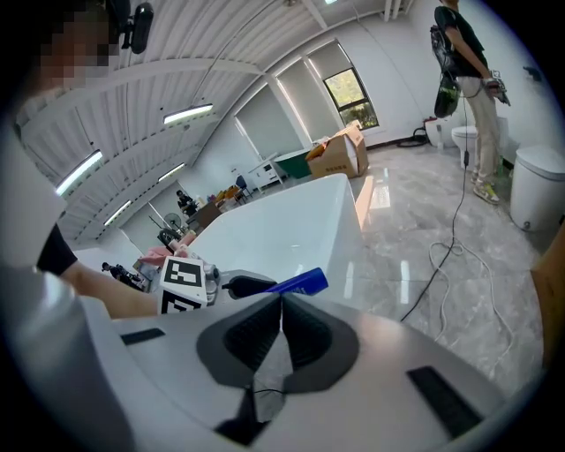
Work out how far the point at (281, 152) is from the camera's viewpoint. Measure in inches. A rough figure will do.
~140 in

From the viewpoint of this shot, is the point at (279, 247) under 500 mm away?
no

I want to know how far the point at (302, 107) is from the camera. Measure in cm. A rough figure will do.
~253 cm

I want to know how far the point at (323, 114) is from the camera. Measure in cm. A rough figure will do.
~247 cm

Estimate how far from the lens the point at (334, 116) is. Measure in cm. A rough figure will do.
~241 cm

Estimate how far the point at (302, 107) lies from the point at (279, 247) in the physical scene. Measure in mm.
~3373 mm

